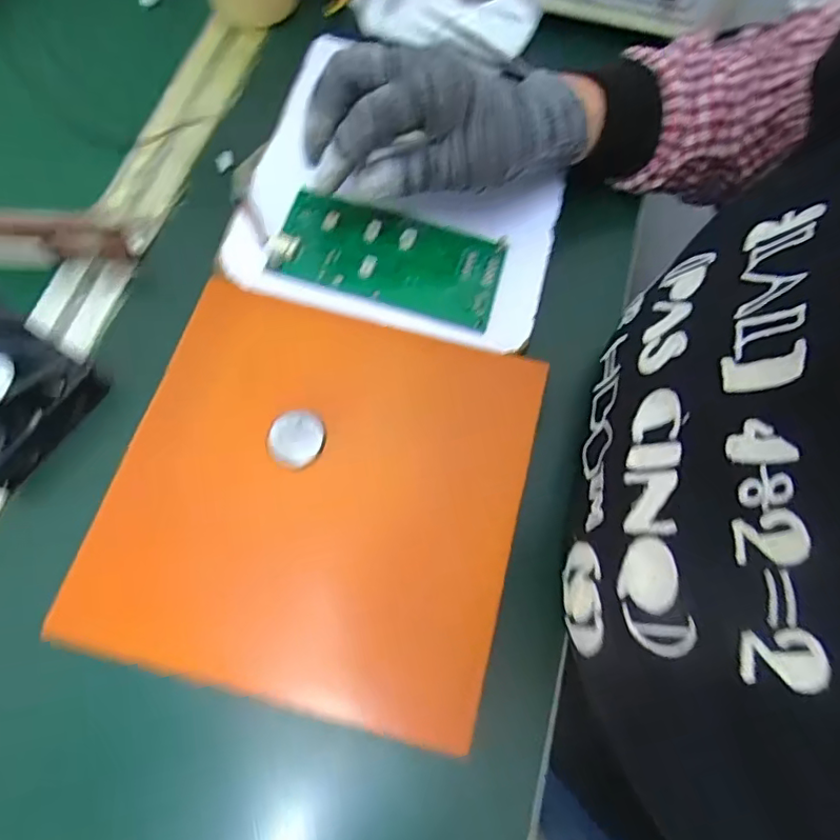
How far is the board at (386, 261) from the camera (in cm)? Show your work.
Edge pixels: (281, 229), (496, 290)
Physical size ~ 13.4 cm
Apparent size = sqrt((496 - 281)**2 + (290 - 229)**2) = 223 px
Focal length ~ 600 px
Distance from the camera = focal length * physical size / apparent size = 600 * 13.4 / 223 = 36.1 cm
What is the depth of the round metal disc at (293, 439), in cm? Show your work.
Edge pixels: (266, 438), (326, 438)
Physical size ~ 3.1 cm
Apparent size = 326 - 266 = 60 px
Distance from the camera = focal length * physical size / apparent size = 600 * 3.1 / 60 = 31.0 cm
